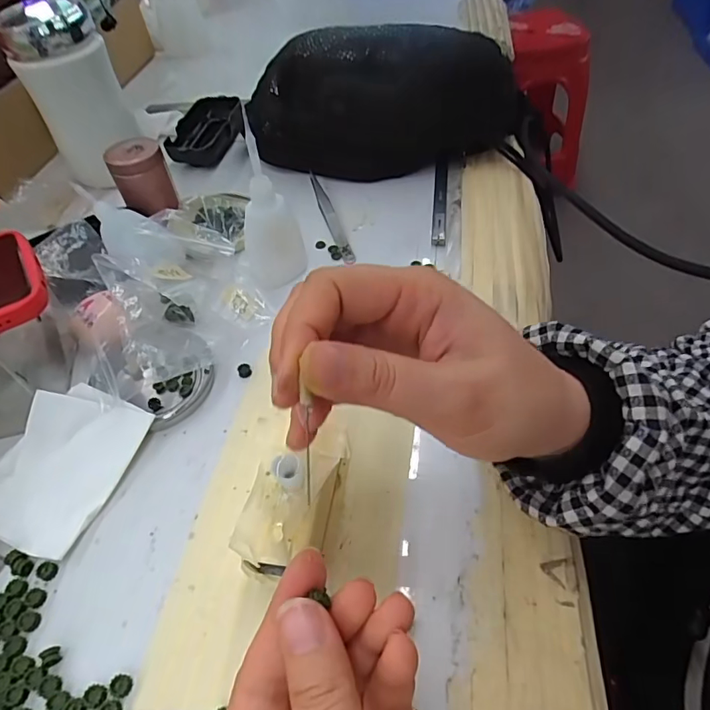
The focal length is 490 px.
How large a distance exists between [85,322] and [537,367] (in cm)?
29.5

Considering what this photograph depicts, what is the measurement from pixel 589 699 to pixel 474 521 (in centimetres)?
8.4

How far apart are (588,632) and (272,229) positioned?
294 mm

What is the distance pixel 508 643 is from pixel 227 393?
20.8 cm

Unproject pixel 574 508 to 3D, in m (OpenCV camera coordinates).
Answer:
(0.096, 0.068, 0.215)

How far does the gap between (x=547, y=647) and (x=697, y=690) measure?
0.15 metres

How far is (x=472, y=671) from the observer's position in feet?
0.70

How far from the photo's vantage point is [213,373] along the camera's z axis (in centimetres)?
32.4

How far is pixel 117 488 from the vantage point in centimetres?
27.6

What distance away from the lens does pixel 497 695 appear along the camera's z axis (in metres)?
0.21

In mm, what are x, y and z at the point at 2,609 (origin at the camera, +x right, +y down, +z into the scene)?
(-172, 124, 239)

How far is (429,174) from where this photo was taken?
0.45 metres

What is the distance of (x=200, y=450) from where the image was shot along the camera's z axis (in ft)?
0.96

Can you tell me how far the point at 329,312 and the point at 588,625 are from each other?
0.19m

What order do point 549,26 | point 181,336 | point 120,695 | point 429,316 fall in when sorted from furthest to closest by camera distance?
point 549,26 → point 181,336 → point 120,695 → point 429,316

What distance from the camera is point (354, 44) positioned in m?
0.44

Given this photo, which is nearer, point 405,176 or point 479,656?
point 479,656

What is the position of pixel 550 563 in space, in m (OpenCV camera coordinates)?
(0.095, 0.102, 0.238)

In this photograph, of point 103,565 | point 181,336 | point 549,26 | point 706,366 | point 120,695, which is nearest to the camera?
point 120,695

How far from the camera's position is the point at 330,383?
0.16 meters

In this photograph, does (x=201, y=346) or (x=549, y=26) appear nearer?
(x=201, y=346)

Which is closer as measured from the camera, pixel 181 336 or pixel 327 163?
pixel 181 336

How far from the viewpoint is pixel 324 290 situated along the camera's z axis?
0.17 meters
